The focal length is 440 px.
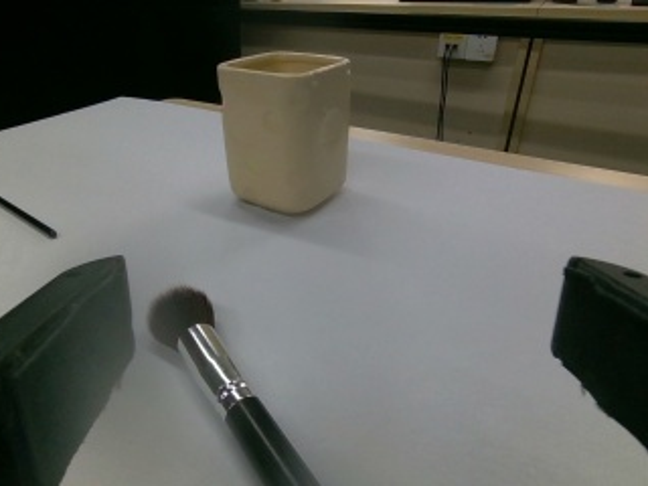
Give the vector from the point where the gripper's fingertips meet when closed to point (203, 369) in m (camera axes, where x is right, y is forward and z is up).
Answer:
(-0.057, 0.083, -0.051)

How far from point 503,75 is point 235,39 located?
83.1 cm

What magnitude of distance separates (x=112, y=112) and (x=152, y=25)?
0.588m

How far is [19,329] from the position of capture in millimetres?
60

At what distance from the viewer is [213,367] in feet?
0.637

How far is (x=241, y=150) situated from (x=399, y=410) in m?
0.223

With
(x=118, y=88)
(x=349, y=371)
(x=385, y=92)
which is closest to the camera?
(x=349, y=371)

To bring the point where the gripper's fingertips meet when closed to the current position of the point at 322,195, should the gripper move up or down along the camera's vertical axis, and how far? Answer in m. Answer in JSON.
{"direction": "up", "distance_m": 0.044}

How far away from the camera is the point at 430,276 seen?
28.3cm

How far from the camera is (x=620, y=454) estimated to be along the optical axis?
0.181 meters

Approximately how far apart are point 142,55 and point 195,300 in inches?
41.29

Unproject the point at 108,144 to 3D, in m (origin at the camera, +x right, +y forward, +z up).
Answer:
(-0.251, 0.497, 0.114)

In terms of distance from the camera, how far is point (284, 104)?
0.973 ft

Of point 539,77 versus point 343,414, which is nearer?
point 343,414

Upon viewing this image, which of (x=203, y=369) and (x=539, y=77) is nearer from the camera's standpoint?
(x=203, y=369)

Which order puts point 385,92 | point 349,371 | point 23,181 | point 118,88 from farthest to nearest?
1. point 385,92
2. point 118,88
3. point 23,181
4. point 349,371

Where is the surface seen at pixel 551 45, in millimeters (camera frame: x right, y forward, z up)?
(650, 1284, 565)

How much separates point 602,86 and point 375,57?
0.685 m

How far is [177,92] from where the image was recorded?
1201 mm

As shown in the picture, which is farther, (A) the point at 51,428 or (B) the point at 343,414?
(B) the point at 343,414

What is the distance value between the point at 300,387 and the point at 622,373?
0.154m

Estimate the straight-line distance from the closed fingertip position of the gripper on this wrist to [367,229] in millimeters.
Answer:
222

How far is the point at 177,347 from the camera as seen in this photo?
214 millimetres

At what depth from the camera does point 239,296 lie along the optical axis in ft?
0.866

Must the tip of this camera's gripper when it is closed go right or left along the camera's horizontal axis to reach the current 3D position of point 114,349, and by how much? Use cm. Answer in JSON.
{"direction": "left", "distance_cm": 4.2}

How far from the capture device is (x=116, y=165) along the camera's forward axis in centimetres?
44.1

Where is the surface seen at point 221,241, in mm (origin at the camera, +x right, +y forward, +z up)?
(-74, 316, 1)
